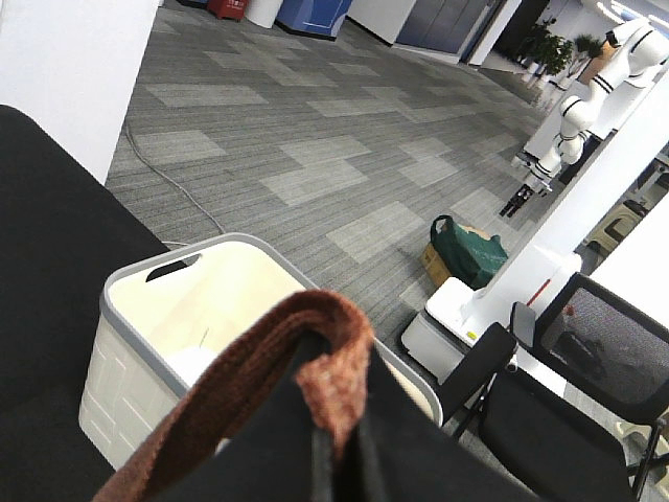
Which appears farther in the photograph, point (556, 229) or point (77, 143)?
point (556, 229)

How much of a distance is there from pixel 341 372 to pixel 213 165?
2.743 m

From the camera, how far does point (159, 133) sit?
2.751 metres

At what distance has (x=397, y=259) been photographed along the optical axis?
2798 mm

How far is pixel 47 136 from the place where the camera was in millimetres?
1049

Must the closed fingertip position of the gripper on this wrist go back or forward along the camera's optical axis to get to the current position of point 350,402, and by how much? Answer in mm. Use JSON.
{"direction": "back", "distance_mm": 36}

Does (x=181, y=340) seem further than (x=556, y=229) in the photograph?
No

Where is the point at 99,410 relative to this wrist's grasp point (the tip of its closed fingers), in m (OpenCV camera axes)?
(-0.258, 0.171, 0.458)

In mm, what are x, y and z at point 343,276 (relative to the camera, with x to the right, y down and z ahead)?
(51, 231, 2456)

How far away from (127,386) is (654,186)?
20.019 feet

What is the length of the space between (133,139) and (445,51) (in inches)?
247.71

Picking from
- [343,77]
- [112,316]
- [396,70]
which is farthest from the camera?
[396,70]

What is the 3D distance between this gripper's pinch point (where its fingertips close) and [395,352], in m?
2.119

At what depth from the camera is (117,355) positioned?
52.7 centimetres

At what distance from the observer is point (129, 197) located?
87.13 inches

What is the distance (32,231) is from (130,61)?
2.193 feet

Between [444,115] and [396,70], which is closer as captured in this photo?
[444,115]

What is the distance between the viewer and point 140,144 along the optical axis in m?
2.583

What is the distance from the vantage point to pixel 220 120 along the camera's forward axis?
3200mm

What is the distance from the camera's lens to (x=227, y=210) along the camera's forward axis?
8.075ft

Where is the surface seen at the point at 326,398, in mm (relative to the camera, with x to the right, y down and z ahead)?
(-1, 28, 85)

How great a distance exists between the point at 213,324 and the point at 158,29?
12.483 feet

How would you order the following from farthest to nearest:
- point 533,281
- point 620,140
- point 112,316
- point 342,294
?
point 342,294
point 533,281
point 620,140
point 112,316

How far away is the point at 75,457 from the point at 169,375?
0.200 meters

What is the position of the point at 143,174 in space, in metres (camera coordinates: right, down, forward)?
(-0.874, -0.250, 2.399)

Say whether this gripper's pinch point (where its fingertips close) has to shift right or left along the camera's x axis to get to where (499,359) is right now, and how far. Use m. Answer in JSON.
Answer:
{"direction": "right", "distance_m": 0.426}

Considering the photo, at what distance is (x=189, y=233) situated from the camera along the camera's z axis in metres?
2.200
